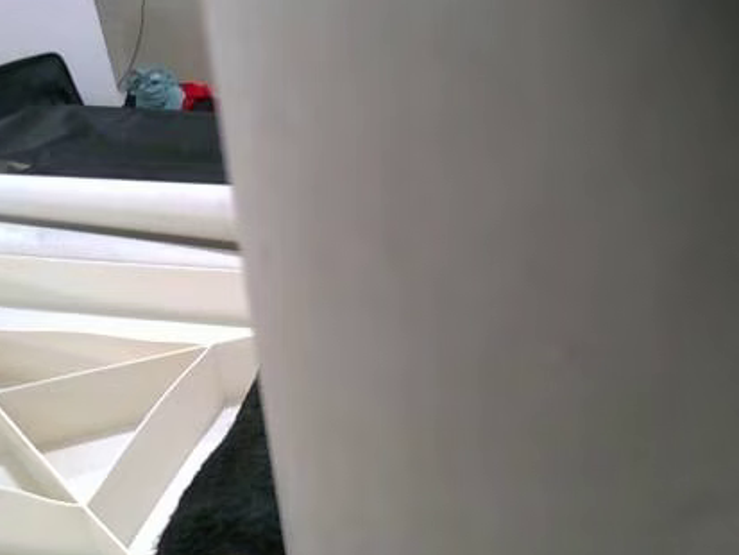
* **range to the point at (433, 56):** 4.5 cm
* **camera-to-leg @ (566, 287) distance:** 4.7 cm
* **nearer item, the point at (210, 239) vs the point at (521, 416):** the point at (521, 416)
* **the point at (627, 145) z distance from camera:** 4.3 cm
